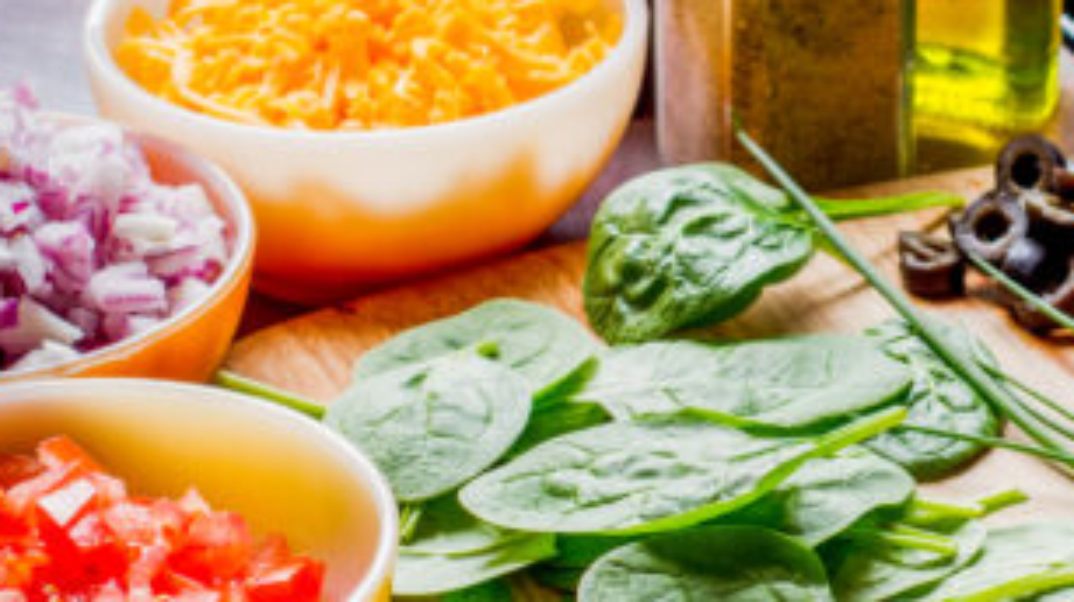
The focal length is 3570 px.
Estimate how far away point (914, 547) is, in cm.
72.9
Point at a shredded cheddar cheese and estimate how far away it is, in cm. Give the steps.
Position in the image: (365, 36)
Opposite edges: (117, 50), (606, 26)
Apparent span = sqrt((606 - 117)^2 + (50 - 26)^2) = 490 px
Real span: about 11.0 cm
Distance = focal length * real span / apparent span = 3570 * 11.0 / 490 = 80.1 cm
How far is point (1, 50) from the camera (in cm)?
89.6
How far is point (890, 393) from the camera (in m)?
0.756
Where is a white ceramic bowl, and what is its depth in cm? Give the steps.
Position in the image: (386, 169)
Opposite edges: (92, 78), (617, 134)
Apparent span = sqrt((617 - 92)^2 + (134 - 78)^2) = 528 px
Real span: about 11.7 cm
Distance = focal length * real span / apparent span = 3570 * 11.7 / 528 = 79.1 cm
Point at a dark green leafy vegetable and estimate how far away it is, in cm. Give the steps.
Position in the image: (648, 474)
Opposite edges: (463, 502), (904, 414)
Apparent span = sqrt((904 - 463)^2 + (502 - 414)^2) = 450 px
Real span: about 9.1 cm
Distance = focal length * real span / apparent span = 3570 * 9.1 / 450 = 72.2 cm
